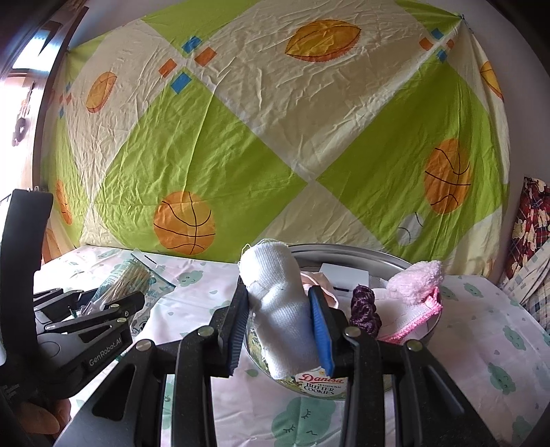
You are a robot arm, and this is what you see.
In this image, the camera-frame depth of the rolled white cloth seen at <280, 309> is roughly 10.6 centimetres.
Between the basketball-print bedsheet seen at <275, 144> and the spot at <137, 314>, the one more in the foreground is the spot at <137, 314>.
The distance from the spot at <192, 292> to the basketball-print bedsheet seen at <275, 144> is 28.6 centimetres.
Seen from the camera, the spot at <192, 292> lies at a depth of 32.7 centimetres.
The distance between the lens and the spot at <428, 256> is 37.6 centimetres.
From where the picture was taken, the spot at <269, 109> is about 31.3 centimetres away.
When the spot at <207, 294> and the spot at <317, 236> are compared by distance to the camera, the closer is the spot at <207, 294>.
